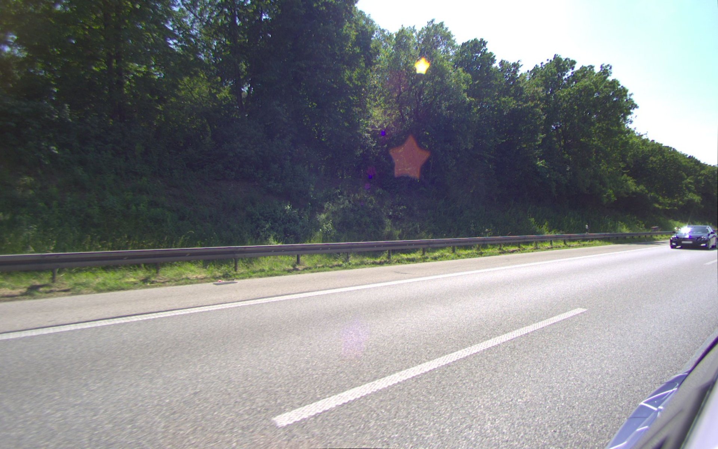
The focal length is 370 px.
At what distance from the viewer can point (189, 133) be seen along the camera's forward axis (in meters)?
19.4

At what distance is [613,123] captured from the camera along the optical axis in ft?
127

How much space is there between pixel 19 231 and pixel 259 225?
733cm

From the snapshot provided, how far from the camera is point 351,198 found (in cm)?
2096

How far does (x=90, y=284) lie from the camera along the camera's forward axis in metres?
8.05

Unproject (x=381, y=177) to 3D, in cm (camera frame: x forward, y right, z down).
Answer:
(2768, 201, -306)

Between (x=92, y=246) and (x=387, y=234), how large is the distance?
12.2 meters

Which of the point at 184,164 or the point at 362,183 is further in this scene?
the point at 362,183

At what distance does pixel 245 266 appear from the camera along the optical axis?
34.9ft

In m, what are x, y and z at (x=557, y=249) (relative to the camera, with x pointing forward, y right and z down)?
(21.00, 11.46, 1.56)

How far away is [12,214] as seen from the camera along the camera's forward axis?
440 inches

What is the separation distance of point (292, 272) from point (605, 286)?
7.87 meters

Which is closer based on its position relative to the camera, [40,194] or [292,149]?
[40,194]

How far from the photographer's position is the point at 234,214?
1568 cm

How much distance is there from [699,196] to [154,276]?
99.7 metres

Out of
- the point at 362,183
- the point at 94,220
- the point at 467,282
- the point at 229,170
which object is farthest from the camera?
the point at 362,183

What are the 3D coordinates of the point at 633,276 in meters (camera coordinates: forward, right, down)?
(10.38, 7.82, 1.52)

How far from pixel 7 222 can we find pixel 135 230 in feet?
10.4

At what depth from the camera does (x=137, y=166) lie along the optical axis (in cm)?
1510

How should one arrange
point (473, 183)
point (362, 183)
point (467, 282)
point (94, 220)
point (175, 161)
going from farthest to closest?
1. point (473, 183)
2. point (362, 183)
3. point (175, 161)
4. point (94, 220)
5. point (467, 282)

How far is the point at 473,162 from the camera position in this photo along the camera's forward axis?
97.1ft

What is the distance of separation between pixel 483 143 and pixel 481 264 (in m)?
18.1

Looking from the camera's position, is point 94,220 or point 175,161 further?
point 175,161
